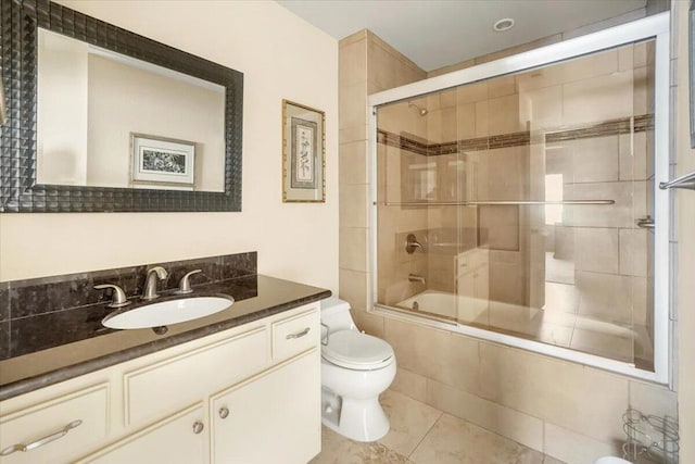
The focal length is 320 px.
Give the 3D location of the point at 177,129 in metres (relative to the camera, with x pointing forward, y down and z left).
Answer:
(1.46, -0.47, 0.79)

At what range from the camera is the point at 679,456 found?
1181mm

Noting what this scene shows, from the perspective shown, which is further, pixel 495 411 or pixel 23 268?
pixel 495 411

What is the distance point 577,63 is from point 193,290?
243 cm

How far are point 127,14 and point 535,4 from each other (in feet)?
7.36

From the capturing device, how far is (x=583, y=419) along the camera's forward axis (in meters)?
1.53

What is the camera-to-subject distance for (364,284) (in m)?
2.32

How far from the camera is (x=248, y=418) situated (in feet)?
3.74

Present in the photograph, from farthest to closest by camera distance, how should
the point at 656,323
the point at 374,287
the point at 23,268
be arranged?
the point at 374,287, the point at 656,323, the point at 23,268

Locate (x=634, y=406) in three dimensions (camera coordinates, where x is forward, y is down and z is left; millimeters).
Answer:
(1410, 779, -1280)

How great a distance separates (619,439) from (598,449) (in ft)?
0.35

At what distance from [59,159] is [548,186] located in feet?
9.02

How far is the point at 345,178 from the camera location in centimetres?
239

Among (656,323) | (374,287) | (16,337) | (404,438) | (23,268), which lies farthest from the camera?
(374,287)

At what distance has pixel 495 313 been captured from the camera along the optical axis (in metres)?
2.36

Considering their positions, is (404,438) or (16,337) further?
(404,438)

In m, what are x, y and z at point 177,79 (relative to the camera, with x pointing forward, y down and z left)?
(1.47, -0.71, 0.79)

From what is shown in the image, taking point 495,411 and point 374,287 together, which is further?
point 374,287

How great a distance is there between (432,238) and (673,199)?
1.50m

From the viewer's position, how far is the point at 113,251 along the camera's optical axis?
130cm

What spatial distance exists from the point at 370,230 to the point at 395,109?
92 cm

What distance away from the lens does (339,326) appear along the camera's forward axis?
2041 millimetres

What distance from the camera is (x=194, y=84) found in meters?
1.53
